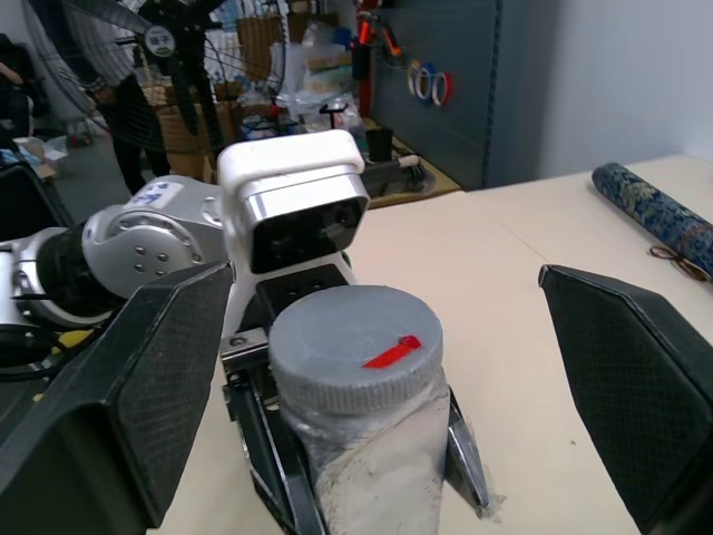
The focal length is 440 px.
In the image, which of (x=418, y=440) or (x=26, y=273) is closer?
(x=418, y=440)

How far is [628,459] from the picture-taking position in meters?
0.070

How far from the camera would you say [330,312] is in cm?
11.4

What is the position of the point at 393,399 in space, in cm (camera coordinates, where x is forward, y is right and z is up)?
(9.0, 0.9, -2.8)

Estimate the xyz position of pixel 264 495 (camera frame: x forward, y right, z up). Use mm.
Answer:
(112, -22, -59)

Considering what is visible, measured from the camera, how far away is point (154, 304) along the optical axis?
70mm

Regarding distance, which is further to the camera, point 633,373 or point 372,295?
point 372,295

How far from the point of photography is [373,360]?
9.1 centimetres

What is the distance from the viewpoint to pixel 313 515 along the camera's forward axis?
0.336ft

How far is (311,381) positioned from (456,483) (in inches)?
2.32

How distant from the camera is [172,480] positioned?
0.069m

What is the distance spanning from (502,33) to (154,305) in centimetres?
97.2

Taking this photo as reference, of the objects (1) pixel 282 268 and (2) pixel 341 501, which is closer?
(2) pixel 341 501

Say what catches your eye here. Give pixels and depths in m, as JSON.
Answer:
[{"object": "jar", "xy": [372, 478], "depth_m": 0.100}, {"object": "grey lid", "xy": [353, 341], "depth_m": 0.097}]

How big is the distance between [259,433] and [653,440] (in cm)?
9.3

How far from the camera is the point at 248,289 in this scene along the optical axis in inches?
6.43

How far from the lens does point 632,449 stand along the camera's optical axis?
69 mm
